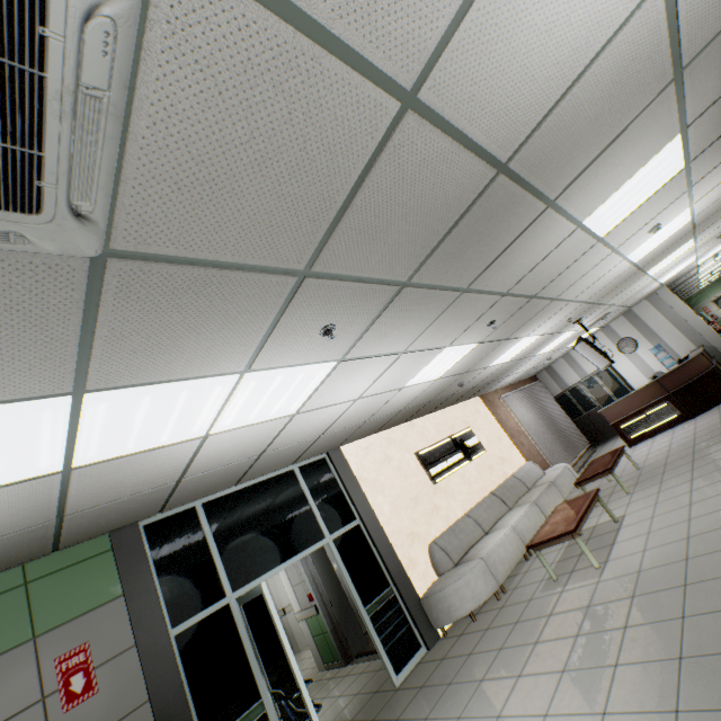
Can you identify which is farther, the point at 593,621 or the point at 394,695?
the point at 394,695

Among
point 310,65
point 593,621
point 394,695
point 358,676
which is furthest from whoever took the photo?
point 358,676

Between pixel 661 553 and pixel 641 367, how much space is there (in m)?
10.3

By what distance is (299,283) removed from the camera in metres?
2.20

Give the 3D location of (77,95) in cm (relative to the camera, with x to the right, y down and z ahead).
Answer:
(-76, -71, 97)

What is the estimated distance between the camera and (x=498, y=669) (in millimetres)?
3855

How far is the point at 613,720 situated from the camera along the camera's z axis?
2521 mm

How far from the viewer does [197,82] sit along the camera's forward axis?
44.2 inches

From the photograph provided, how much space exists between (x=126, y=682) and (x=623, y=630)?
4.74m

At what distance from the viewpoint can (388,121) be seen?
1.58m

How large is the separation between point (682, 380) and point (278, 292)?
11.1 metres

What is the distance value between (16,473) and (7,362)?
119cm

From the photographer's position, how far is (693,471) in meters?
5.83

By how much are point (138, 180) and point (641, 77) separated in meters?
2.91

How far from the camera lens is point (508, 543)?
627 cm

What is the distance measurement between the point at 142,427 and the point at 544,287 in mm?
4947

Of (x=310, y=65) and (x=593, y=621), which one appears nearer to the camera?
(x=310, y=65)

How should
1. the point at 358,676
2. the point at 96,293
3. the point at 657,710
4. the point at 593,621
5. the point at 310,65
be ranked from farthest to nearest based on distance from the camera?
the point at 358,676, the point at 593,621, the point at 657,710, the point at 96,293, the point at 310,65

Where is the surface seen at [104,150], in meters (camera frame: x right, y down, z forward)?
(-0.79, -0.65, 1.11)

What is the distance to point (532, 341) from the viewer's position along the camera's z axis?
791 centimetres

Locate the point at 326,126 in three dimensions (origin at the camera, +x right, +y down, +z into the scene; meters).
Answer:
(-0.14, -0.94, 1.45)

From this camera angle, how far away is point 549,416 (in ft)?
41.1
